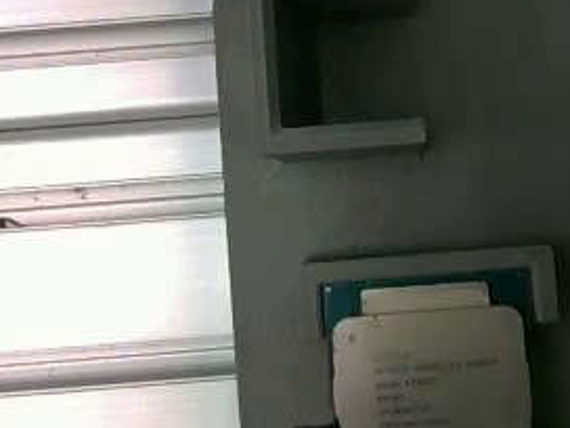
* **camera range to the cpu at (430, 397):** 7.2 inches.
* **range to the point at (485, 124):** 7.6 inches.
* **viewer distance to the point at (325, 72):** 7.8 inches.
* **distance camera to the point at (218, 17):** 7.9 inches.
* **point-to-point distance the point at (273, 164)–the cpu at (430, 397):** 2.6 inches.
